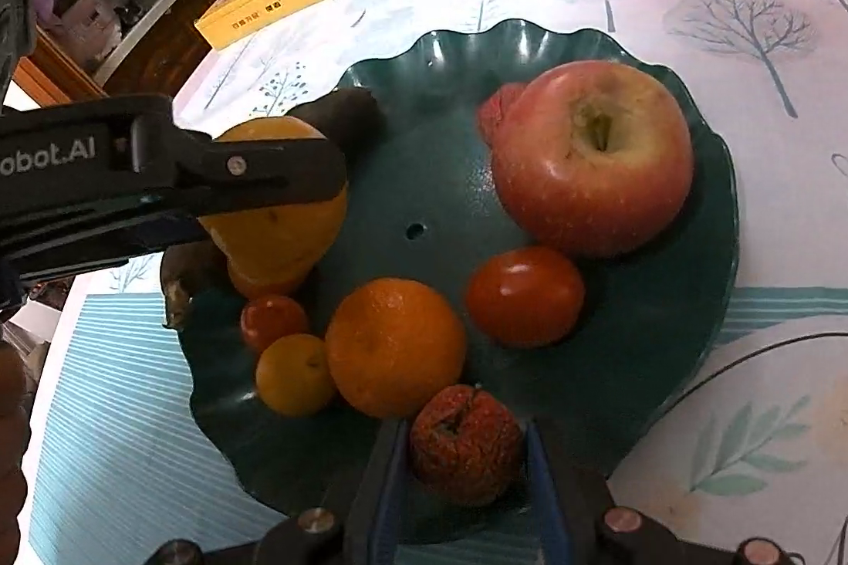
Which way along the image's horizontal axis does the plate at pixel (427,217) need to go to meet the red apple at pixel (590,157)? Reply with left or right.

right

Thinking about the plate at pixel (427,217), would the small wrinkled brown-red fruit at pixel (466,443) need to go farther away from the camera or closer to the camera to end up in the same spot?

farther

Is the small wrinkled brown-red fruit at pixel (466,443) too wide to fit between gripper fingers opened all the way to 0.016m? Write 1 for yes and 0 for no.

1

For moving the plate at pixel (427,217) to the small wrinkled brown-red fruit at pixel (466,443), state the direction in the image: up or down.

down

In this wrist-camera image, is the red apple closer to the camera than the plate at pixel (427,217) or farther from it?

closer

To be placed on the small wrinkled brown-red fruit at pixel (466,443), does the red apple have to go down or up in the frame?

down

